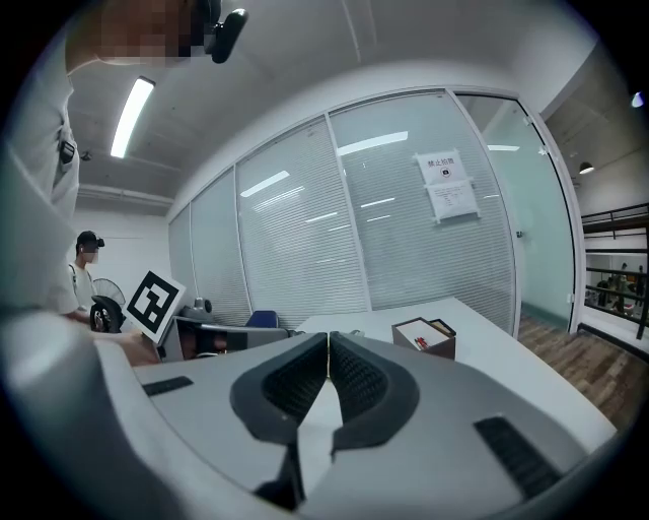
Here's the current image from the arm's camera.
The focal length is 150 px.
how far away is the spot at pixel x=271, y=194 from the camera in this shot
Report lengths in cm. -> 124 cm
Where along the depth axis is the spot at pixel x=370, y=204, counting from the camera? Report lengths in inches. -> 39 in
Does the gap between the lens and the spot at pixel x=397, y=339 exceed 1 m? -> Nope
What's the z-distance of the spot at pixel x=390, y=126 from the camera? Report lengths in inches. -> 35 in
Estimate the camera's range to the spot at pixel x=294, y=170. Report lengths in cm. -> 116 cm
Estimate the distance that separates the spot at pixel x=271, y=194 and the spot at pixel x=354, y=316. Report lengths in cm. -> 118 cm
